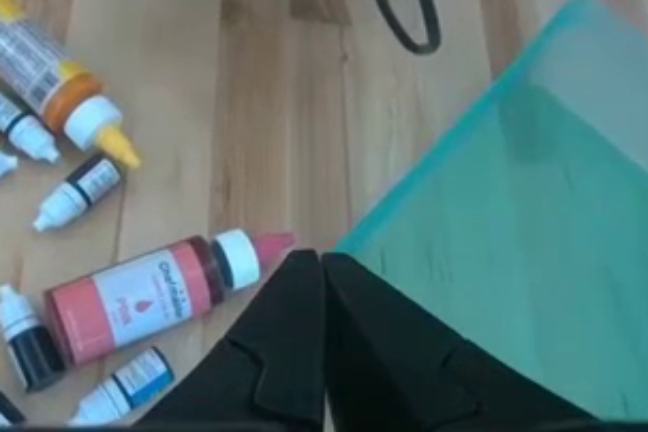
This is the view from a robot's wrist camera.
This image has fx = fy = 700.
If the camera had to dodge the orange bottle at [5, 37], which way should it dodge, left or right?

right

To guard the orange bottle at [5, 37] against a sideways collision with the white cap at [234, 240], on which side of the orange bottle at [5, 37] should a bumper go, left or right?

right

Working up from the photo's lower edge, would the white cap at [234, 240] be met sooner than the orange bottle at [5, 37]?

yes

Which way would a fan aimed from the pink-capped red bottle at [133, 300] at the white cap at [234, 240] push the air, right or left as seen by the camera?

right

